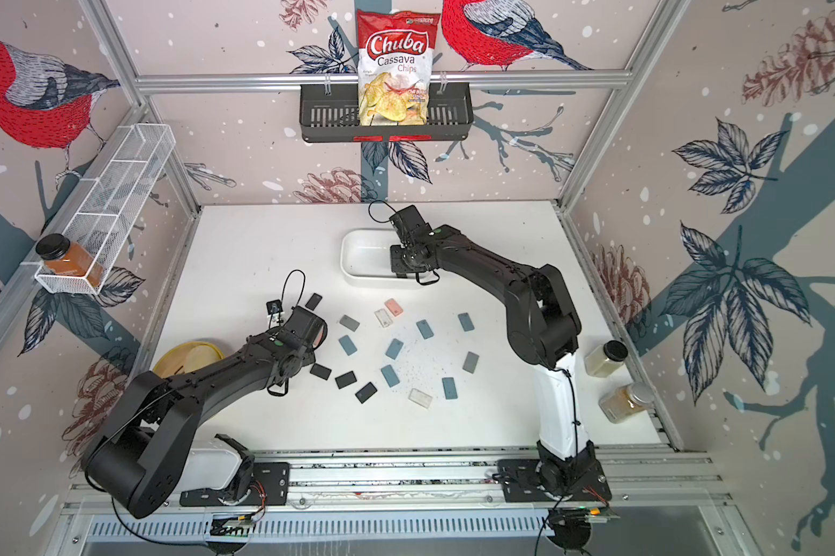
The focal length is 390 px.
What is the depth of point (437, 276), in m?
0.838
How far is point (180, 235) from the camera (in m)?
1.212
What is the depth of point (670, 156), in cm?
85.2
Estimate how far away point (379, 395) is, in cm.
85.6
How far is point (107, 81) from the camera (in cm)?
88.4
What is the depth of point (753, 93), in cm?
66.9
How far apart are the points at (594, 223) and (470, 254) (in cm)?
67.6
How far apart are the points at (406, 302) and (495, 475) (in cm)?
40.8
